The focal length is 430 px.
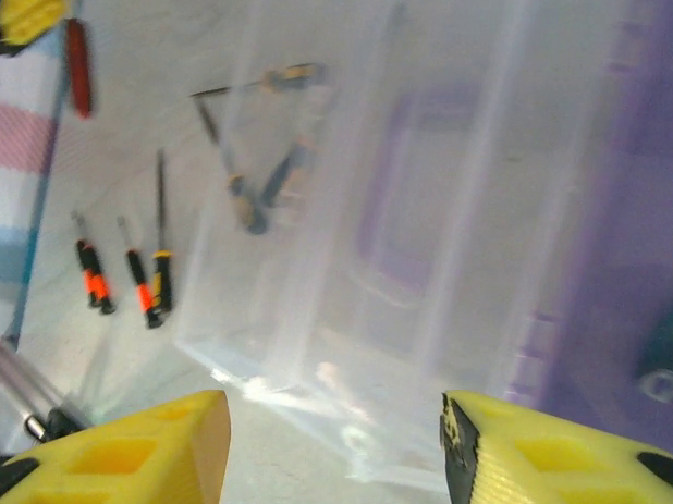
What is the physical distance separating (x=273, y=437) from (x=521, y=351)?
19.8cm

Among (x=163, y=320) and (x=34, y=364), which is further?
(x=34, y=364)

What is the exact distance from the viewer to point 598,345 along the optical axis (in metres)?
0.219

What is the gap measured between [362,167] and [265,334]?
0.153 metres

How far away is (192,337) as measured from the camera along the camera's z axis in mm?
396

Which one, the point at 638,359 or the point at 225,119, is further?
the point at 225,119

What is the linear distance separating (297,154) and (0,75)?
0.527 metres

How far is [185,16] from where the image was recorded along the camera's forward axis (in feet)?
1.465

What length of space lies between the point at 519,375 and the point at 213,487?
0.201 m

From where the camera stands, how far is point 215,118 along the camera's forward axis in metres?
0.405

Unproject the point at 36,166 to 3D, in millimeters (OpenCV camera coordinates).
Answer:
(-459, -132, 638)

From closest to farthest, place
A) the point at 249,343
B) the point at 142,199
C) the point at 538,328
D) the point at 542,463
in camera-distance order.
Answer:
the point at 542,463 < the point at 538,328 < the point at 249,343 < the point at 142,199

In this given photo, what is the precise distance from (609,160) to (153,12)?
49.7 centimetres

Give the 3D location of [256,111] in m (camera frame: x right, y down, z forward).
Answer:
(-0.070, -0.123, 0.374)

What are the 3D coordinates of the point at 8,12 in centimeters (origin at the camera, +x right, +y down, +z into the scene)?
(-19.9, -14.5, 25.3)

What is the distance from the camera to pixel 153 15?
1.585ft

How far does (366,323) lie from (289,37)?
0.810ft

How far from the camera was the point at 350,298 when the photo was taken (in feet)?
0.995

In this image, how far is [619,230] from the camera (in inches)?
8.59

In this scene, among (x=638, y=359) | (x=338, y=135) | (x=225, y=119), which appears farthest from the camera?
(x=225, y=119)

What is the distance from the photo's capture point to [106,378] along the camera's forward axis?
1.552 ft

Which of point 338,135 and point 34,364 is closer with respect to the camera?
point 338,135

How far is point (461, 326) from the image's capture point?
258 mm
